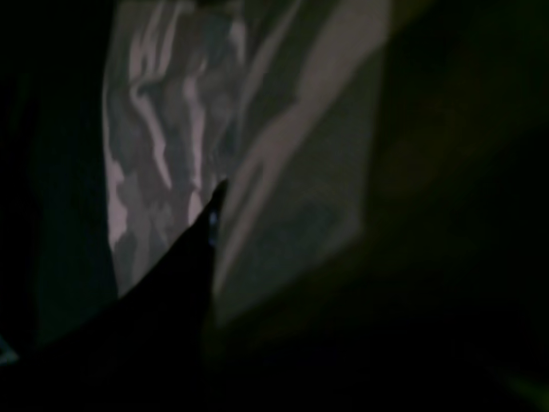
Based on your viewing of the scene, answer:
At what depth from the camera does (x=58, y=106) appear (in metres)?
0.253

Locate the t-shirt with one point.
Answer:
(166, 143)

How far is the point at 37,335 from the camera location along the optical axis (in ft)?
0.908

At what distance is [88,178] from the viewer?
9.63 inches

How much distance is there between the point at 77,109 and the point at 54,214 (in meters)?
0.091

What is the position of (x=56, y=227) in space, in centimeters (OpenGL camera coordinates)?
(-18.5, -1.8, -26.0)

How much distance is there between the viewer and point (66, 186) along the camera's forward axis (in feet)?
0.834

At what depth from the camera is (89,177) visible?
24.4cm

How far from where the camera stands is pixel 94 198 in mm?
243

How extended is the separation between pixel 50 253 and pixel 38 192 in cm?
5.4

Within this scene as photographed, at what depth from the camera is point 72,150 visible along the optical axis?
0.249 meters

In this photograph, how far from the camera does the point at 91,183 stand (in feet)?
0.798

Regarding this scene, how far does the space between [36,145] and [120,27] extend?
14.0 cm

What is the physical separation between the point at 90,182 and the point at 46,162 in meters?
0.056

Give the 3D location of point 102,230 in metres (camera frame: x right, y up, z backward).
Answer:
(-0.135, -0.020, -0.241)
